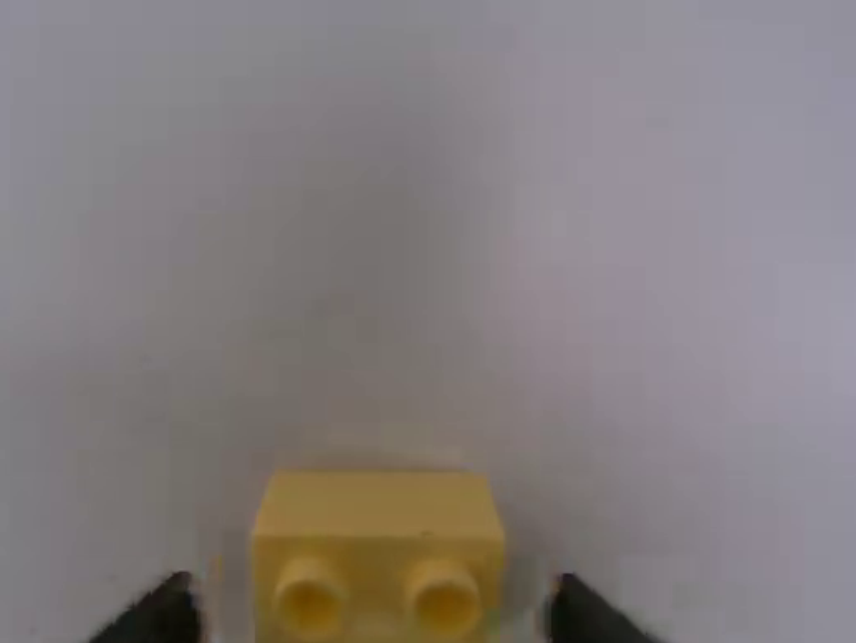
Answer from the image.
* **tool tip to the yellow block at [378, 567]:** 0.8 in
